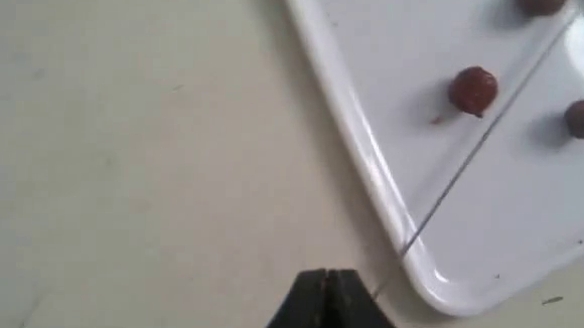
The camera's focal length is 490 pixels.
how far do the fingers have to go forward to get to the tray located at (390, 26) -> about 21.5 centimeters
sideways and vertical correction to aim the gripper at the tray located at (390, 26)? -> 4.1 centimeters right, then 5.0 centimeters up
